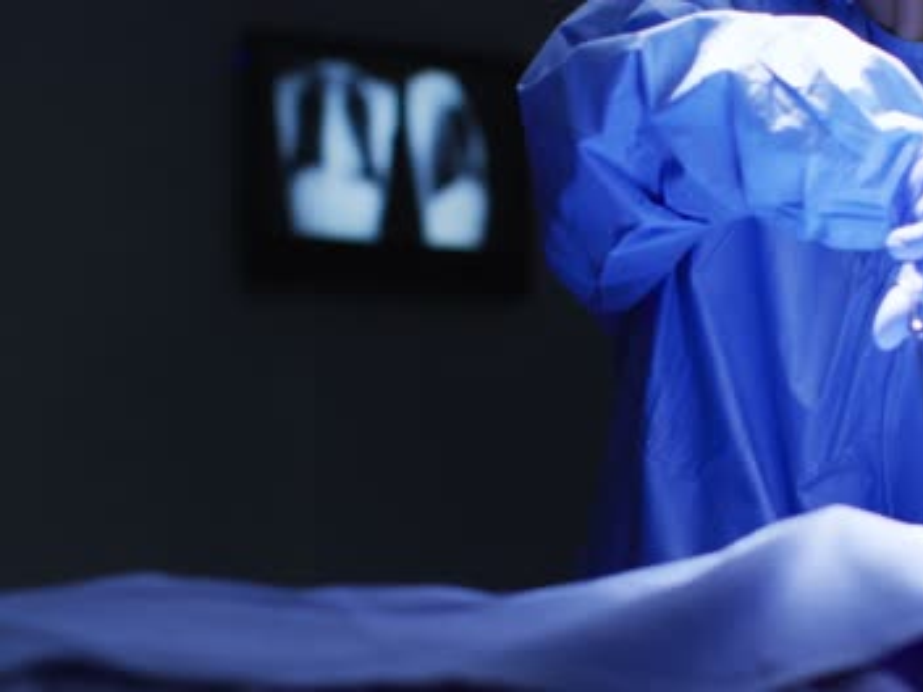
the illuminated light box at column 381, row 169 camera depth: 3.99 metres
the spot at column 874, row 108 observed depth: 2.14 metres
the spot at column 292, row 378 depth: 3.99 metres
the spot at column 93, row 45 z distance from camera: 3.79 metres
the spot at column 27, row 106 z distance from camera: 3.71 metres
